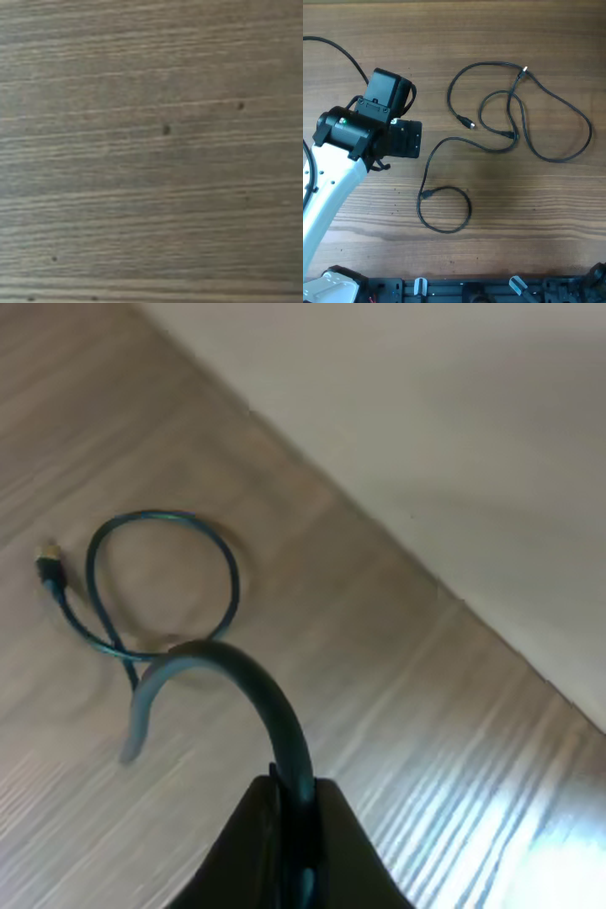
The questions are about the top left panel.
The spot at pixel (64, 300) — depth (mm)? 280 millimeters
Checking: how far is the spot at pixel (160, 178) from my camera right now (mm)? 276 millimeters
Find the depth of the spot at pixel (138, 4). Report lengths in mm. 268 millimeters
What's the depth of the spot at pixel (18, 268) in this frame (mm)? 278 millimeters
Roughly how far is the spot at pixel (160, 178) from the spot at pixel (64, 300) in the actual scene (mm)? 68 millimeters
